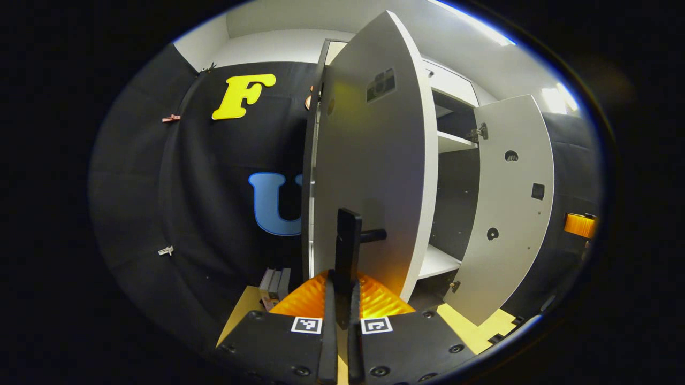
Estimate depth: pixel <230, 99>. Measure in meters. 0.555 meters
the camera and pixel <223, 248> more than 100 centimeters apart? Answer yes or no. No
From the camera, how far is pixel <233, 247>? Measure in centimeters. 64.5 centimeters
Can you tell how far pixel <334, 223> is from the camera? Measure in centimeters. 22.7 centimeters
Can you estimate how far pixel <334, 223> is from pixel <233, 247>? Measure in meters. 0.683 meters
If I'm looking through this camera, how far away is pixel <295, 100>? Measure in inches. 25.6 inches
